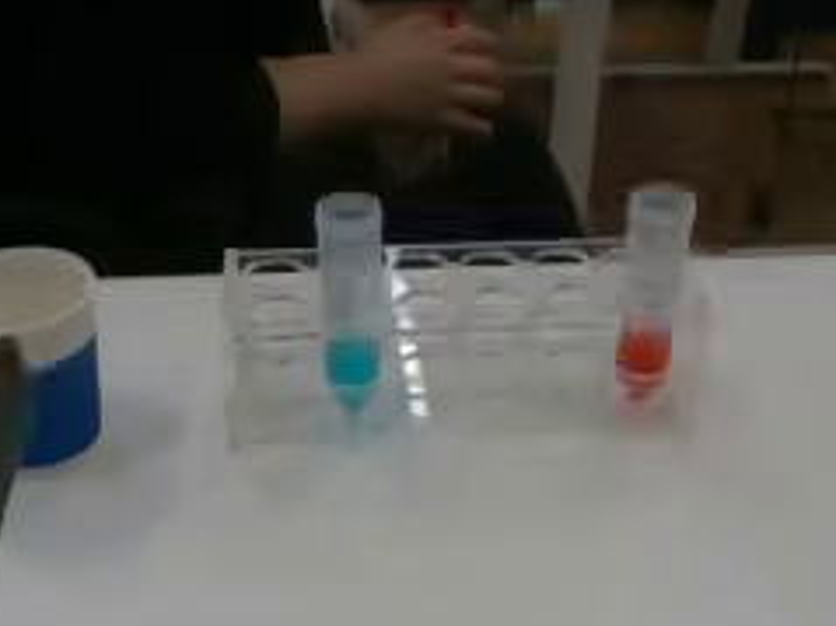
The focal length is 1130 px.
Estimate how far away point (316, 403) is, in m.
0.595
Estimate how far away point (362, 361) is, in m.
0.555
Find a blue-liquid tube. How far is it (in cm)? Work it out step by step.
Pixel: (348, 215)
Opposite edges: (348, 193), (357, 410)
Apparent size = √((357 − 348)² + (410 − 193)²) = 217 px
Actual size ≈ 10.8 cm
Distance from the camera = focal length × actual size ÷ apparent size = 1130 × 10.8 ÷ 217 = 56.2 cm
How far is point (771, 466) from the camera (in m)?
0.557
